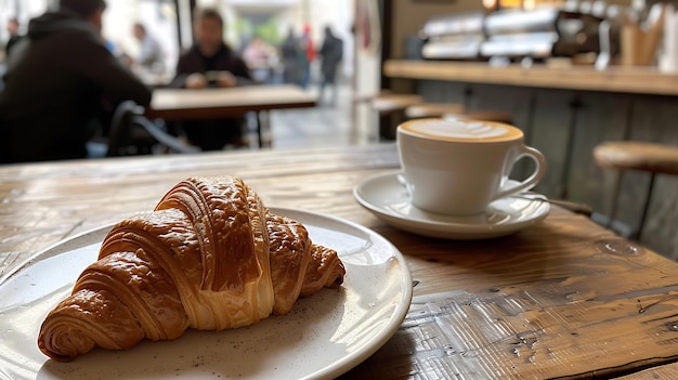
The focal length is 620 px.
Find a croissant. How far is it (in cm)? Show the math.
Position in the image: (190, 272)
Opposite edges: (44, 319), (307, 233)
Size in pixels = sqrt((307 - 44)^2 + (319 - 233)^2) = 277 px
Actual size: about 14.4 cm
Distance = focal length * actual size / size in pixels = 620 * 14.4 / 277 = 32.2 cm
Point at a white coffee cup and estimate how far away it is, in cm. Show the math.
Position in the image: (463, 164)
Opposite edges: (401, 162), (545, 166)
Size in pixels = sqrt((545 - 401)^2 + (166 - 162)^2) = 144 px
Actual size: about 10.6 cm
Distance = focal length * actual size / size in pixels = 620 * 10.6 / 144 = 45.6 cm
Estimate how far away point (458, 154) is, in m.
0.441
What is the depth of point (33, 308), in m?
0.334
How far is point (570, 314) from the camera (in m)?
0.362
